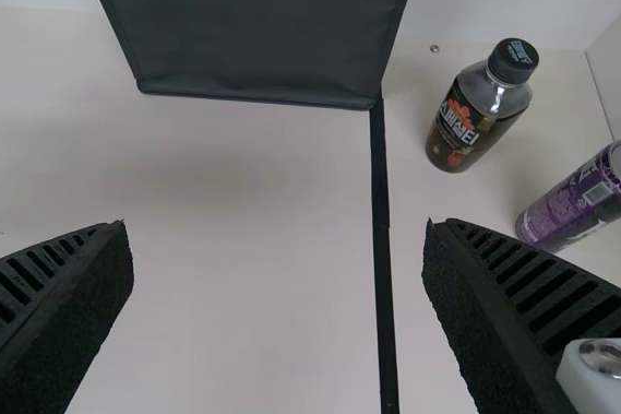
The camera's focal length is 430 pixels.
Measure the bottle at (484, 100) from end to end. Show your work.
Physical size ≈ 16.7 cm
Opposite edges: (429, 160), (533, 48)
Apparent size = sqrt((533 - 429)^2 + (160 - 48)^2) = 153 px
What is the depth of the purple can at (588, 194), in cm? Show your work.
Physical size ≈ 5.4 cm
Opposite edges: (576, 169), (604, 224)
Apparent size = sqrt((604 - 576)^2 + (224 - 169)^2) = 62 px
Distance = focal length * physical size / apparent size = 430 * 5.4 / 62 = 37.5 cm
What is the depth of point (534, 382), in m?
0.06
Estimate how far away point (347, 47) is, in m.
0.46
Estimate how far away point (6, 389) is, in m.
0.06
